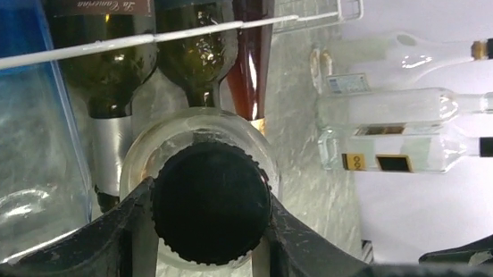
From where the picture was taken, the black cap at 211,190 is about 11.8 cm away.
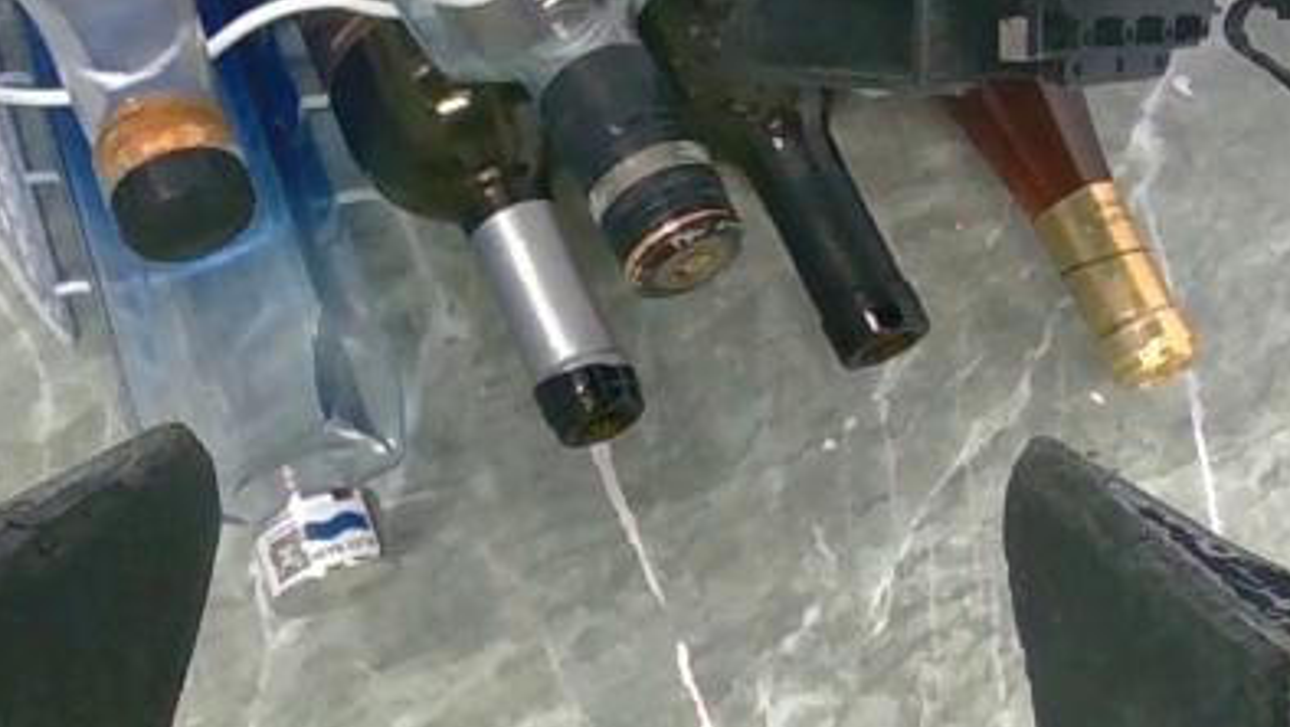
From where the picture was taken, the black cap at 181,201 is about 29.0 cm away.
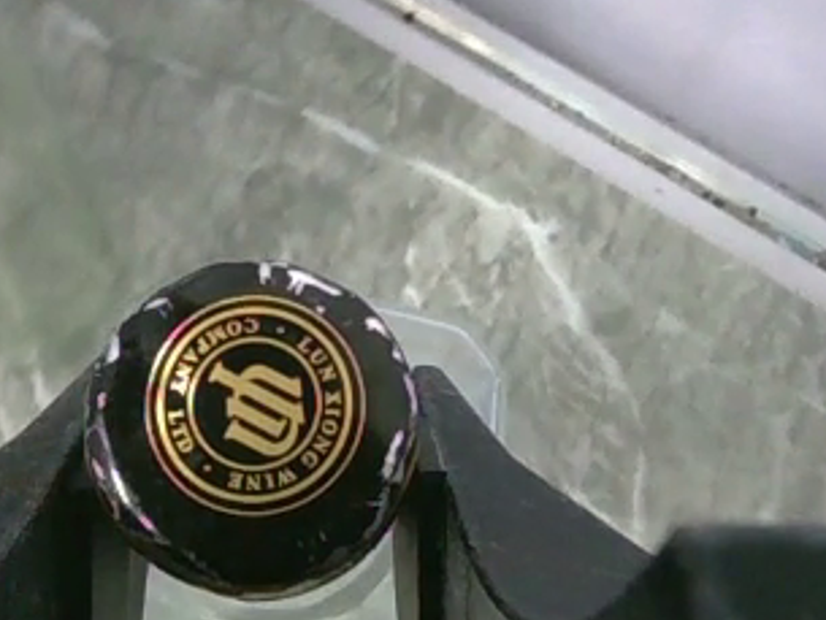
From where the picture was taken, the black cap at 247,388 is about 11.3 cm away.
